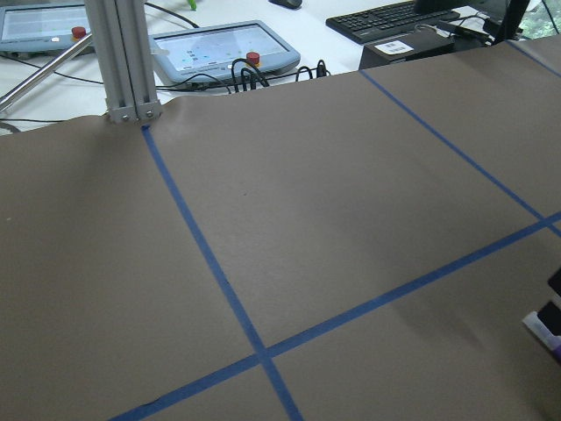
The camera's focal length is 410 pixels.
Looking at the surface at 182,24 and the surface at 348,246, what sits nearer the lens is the surface at 348,246.
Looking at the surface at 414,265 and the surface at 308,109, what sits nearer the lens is the surface at 414,265.
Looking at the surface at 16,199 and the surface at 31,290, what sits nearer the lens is the surface at 31,290.
